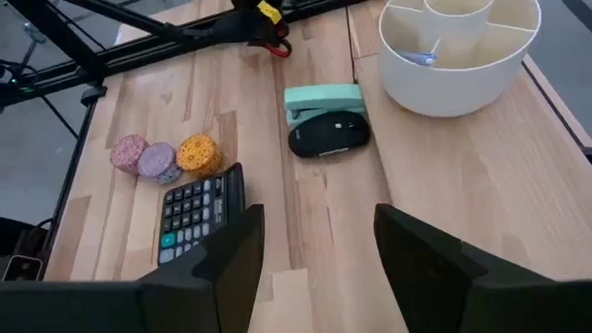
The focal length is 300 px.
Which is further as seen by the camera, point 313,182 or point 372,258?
point 313,182

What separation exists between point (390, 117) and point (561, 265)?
22.3cm

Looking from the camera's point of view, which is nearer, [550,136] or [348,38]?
[550,136]

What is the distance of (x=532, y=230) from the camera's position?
0.925 ft

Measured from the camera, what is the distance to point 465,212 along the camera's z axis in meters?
0.305

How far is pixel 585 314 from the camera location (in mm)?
38

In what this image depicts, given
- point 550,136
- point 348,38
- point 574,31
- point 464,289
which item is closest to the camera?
point 464,289

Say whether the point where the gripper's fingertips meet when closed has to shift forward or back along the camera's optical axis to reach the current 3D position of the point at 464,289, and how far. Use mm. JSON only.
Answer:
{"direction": "back", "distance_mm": 49}

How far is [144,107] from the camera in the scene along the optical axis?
58.3 cm

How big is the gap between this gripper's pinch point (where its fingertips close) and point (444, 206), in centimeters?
25.3

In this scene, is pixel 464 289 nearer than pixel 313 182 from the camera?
Yes

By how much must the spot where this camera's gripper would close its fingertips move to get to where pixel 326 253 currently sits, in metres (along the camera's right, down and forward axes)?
(0.030, 0.086, 0.255)

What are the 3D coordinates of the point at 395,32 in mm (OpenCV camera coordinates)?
(119, -157, 349)

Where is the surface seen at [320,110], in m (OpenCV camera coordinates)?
(0.039, -0.082, 0.436)

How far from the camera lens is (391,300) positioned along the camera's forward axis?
32.2cm

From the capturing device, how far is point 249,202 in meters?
0.426

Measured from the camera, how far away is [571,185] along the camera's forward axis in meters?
0.294

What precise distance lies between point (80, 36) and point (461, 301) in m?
0.777

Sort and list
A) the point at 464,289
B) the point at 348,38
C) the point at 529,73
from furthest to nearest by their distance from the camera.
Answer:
the point at 348,38
the point at 529,73
the point at 464,289

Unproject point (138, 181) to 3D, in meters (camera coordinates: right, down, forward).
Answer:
(-0.257, 0.024, 0.495)

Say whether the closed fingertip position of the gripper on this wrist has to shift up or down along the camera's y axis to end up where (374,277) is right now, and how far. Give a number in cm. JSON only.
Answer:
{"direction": "down", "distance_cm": 10.5}

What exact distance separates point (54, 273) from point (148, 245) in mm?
159

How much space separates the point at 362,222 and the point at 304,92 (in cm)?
19.6

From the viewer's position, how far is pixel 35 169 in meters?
0.583

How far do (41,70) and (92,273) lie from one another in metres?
0.565

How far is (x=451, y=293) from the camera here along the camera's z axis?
6.4 centimetres

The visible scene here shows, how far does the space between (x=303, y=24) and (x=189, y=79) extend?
25.0 cm
